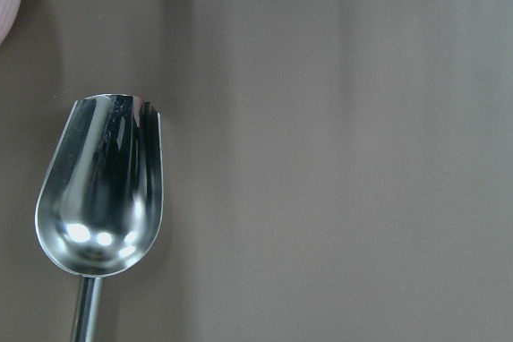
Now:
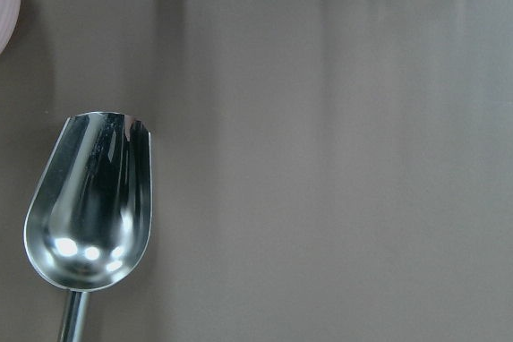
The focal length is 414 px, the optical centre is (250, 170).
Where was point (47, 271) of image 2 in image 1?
[60, 257]
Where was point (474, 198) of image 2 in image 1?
[507, 174]
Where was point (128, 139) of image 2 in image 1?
[137, 122]
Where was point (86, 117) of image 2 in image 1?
[94, 100]
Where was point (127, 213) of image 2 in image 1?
[139, 198]
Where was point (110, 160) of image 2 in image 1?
[119, 144]
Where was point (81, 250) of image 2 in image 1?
[93, 236]
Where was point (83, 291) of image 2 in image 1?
[96, 277]
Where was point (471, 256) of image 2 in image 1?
[504, 236]
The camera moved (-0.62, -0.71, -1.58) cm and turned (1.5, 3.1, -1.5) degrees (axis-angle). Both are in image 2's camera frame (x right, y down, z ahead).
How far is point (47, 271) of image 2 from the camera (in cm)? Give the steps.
Same point in image 1: (60, 257)
Lens distortion: small
With the camera's turn undone = (60, 257) rotated by (-1.5, -3.1, 1.5) degrees = (28, 265)
Parallax in x = 28 - 47 = -19 px
Pixels from centre = 28 - 250 = -222 px
Depth = (focal length × move right - pixels from centre × move ahead) / parallax = (414 × (-0.62) - (-222) × (-1.58)) / (-19) = (-256.68 - 350.76) / (-19) = -607.44 / (-19) = 32.0 cm
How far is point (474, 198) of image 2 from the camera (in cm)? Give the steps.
Same point in image 1: (507, 174)
Lens distortion: small
With the camera's turn undone = (507, 174) rotated by (-1.5, -3.1, 1.5) degrees = (477, 191)
Parallax in y = 191 - 198 = -7 px, too small to triangulate
Depth ≈ 38.5 cm
